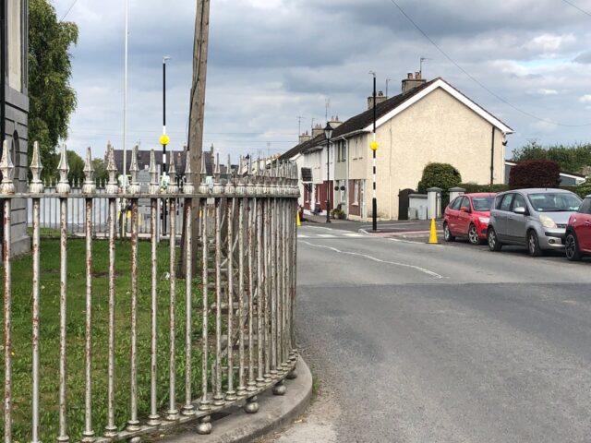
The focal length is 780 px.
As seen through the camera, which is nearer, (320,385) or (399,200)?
(320,385)

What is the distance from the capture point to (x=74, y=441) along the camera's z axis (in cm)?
438

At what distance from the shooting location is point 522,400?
6105mm

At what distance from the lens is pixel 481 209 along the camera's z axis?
24.4 m

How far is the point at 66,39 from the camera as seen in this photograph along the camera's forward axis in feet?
135

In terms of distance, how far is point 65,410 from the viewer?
4016mm

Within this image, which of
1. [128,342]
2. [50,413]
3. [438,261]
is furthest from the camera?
[438,261]

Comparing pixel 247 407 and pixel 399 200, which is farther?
pixel 399 200

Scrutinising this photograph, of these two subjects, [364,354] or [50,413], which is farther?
[364,354]

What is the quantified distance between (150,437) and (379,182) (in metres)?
43.5

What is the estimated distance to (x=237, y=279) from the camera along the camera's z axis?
6.02 m

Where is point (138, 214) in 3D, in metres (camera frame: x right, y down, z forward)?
(-0.88, -0.04, 4.39)

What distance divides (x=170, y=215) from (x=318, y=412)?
200cm

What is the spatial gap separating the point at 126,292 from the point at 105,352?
13.3 ft

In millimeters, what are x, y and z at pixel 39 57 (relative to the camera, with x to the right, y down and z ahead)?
(-13372, -8553, 40781)

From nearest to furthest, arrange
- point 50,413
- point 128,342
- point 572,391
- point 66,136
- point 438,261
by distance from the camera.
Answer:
point 50,413 < point 572,391 < point 128,342 < point 438,261 < point 66,136

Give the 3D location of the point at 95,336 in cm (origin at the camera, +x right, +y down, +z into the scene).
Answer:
(-199, 115, 779)

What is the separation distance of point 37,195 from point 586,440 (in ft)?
12.4

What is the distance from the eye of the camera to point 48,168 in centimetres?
3994

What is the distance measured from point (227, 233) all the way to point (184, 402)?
1.20 meters

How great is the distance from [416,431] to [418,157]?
43208 millimetres

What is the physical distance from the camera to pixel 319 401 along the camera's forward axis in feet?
19.7

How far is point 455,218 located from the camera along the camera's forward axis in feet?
82.9
